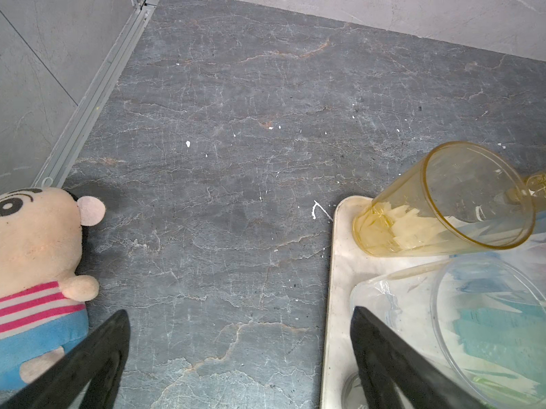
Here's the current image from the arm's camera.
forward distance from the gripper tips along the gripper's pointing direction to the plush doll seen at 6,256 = 92mm.
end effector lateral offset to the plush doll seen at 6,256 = Left 203mm.
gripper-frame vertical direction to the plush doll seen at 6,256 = Down.
